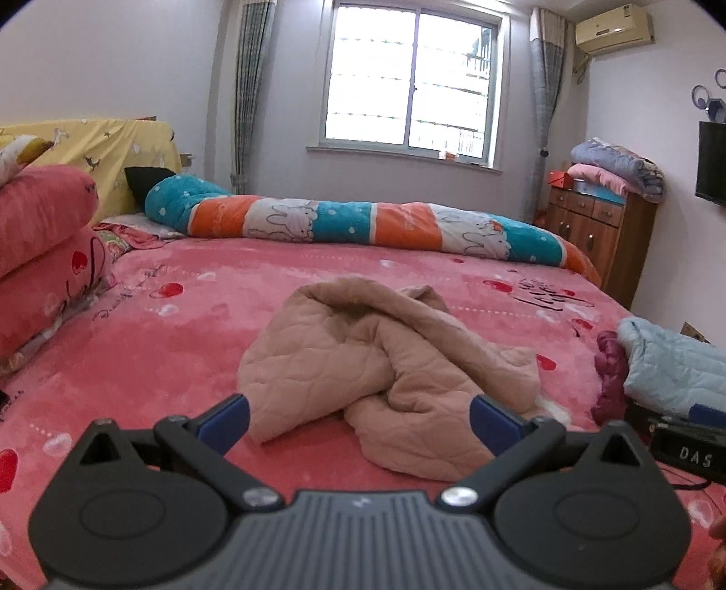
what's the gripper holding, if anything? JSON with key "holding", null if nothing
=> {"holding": null}
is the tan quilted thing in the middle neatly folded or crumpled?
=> crumpled
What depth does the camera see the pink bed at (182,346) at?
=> The depth is 503 mm.
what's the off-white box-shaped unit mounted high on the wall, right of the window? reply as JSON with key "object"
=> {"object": "air conditioner"}
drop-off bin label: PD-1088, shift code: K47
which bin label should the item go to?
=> PD-1088
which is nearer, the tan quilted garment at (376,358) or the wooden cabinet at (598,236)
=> The tan quilted garment is closer.
